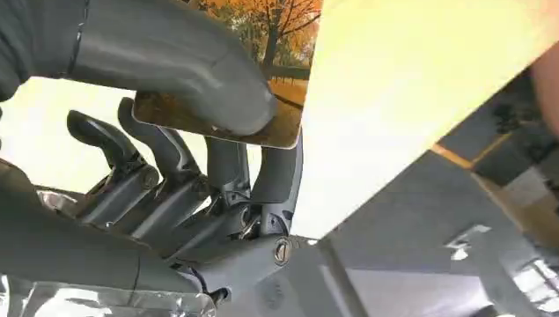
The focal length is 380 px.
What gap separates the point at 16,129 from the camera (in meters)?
0.275

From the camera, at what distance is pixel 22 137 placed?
0.282 metres

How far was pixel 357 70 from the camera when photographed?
38.3 centimetres

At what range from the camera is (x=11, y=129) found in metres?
0.273

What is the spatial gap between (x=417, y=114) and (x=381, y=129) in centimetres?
5.0

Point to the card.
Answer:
(266, 24)

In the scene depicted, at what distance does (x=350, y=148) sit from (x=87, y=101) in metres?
0.303

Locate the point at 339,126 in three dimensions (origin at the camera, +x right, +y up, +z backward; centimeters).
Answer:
(6.7, 3.6, -43.5)

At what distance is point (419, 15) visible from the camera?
36.4 cm

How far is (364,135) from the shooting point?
0.466 meters

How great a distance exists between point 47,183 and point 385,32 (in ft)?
1.100

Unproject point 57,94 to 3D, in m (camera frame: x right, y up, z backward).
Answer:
(-0.162, 0.047, -0.270)

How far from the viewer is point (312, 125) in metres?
0.415

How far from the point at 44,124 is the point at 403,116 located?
381 millimetres

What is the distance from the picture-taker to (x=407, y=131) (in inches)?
19.54
